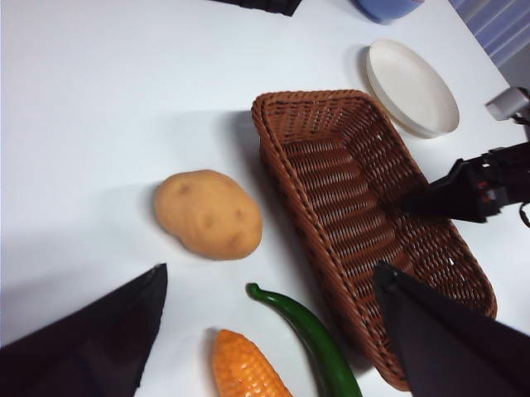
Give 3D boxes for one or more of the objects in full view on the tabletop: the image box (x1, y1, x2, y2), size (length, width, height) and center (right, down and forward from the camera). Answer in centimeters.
brown potato: [154, 170, 263, 260], [8.9, 5.9, 5.6], [-5.0, 1.9, 31.9] cm

